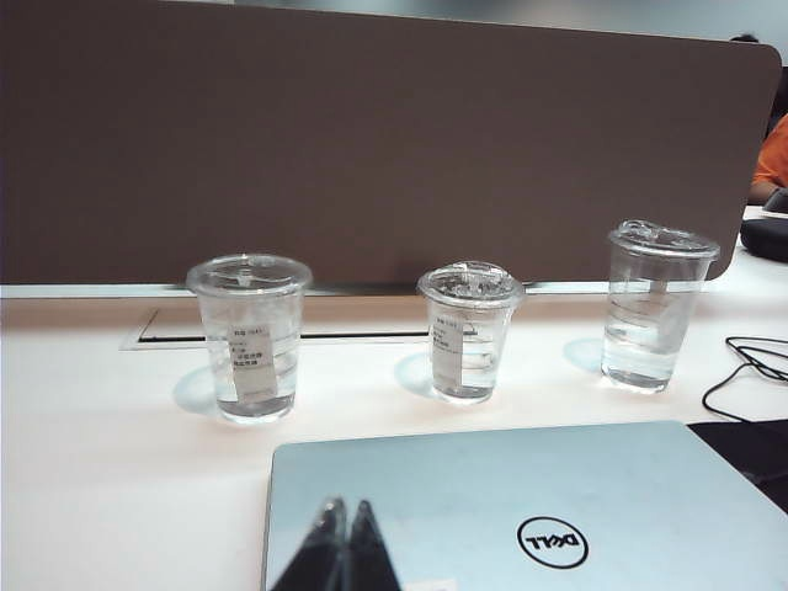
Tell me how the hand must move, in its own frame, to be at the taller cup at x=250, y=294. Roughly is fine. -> Using the gripper's own axes, the move from the fingertips to the taller cup at x=250, y=294 is 4 in left, 5 in down and 12 in forward.
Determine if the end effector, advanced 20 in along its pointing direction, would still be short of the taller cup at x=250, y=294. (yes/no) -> No
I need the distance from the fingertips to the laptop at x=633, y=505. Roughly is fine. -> The distance from the fingertips to the laptop at x=633, y=505 is 13 in.
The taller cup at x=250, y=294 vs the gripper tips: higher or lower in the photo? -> In the photo, the taller cup at x=250, y=294 appears higher than the gripper tips.
